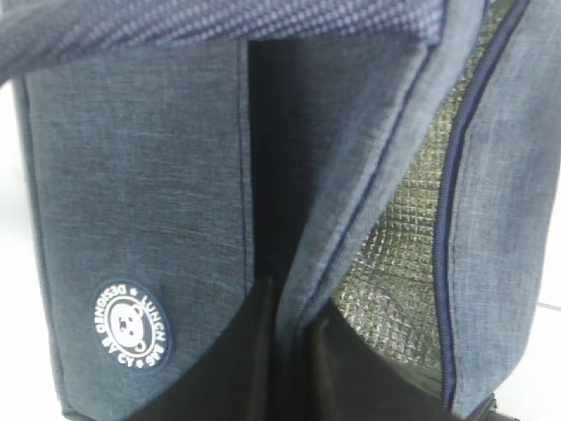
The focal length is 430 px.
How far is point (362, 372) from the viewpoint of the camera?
7.4cm

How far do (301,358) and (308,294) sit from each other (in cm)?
1.5

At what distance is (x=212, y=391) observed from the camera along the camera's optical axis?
0.226 feet

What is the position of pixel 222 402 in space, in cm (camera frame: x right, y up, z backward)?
(-0.9, -3.1, -6.5)

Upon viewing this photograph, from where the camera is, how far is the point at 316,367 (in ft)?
0.257

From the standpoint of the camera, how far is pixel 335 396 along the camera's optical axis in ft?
0.220

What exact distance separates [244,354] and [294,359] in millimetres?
19

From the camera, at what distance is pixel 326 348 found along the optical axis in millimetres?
82

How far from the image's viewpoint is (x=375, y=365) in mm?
77

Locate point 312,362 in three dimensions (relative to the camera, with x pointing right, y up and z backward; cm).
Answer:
(0.6, -3.1, -8.0)

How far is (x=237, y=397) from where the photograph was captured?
0.218 ft

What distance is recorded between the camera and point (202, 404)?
2.56 inches

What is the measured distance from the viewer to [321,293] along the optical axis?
96 mm

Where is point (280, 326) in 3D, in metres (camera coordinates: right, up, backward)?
(0.000, -0.029, -0.096)
